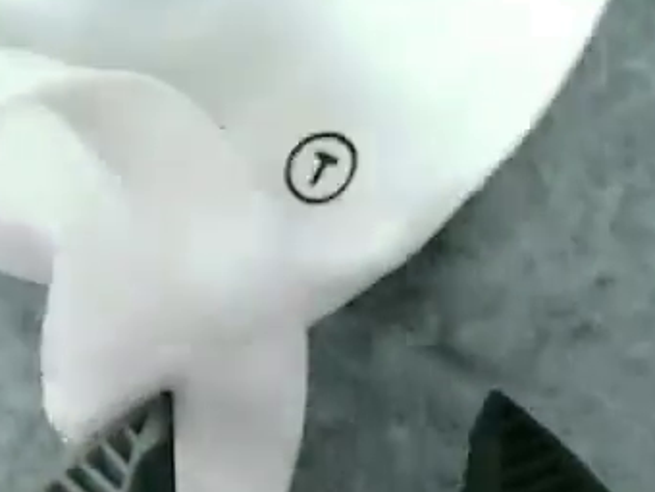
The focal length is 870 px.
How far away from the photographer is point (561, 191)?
0.439ft

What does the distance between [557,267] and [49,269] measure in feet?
0.258

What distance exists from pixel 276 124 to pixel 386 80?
0.018m

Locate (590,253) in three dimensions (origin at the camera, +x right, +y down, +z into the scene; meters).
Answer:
(0.039, 0.001, 0.137)

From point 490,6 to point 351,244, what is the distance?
39 mm

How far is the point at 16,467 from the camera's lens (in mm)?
147

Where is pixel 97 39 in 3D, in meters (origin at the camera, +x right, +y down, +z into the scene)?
(-0.035, -0.032, 0.132)

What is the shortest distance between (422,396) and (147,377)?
4.4 cm

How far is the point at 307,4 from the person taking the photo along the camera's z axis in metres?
0.130

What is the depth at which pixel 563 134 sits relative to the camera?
13.1 centimetres

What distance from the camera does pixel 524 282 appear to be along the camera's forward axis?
0.138 m

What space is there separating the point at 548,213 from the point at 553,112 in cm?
1.5

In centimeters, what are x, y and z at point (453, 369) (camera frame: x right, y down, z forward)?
(2.0, 2.0, 14.2)

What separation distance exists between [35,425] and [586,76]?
103 millimetres

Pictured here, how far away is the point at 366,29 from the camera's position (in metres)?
0.131

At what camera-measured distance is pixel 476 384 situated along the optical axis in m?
0.142

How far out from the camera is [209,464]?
142 mm

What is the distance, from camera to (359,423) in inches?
5.65
